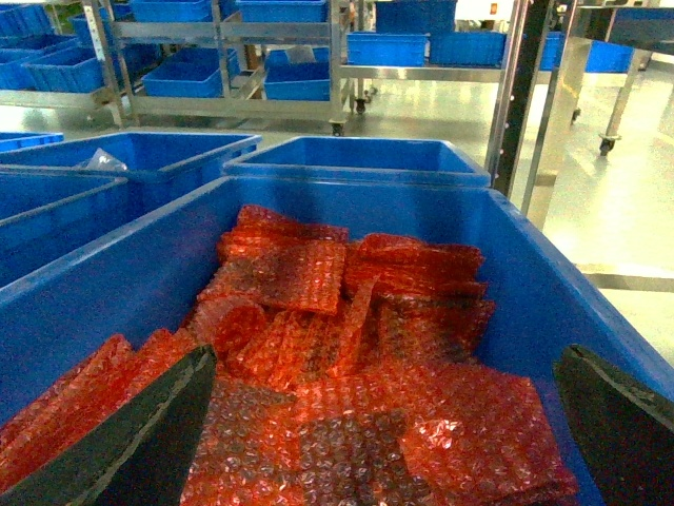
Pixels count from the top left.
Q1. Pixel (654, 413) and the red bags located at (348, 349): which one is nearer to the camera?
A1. pixel (654, 413)

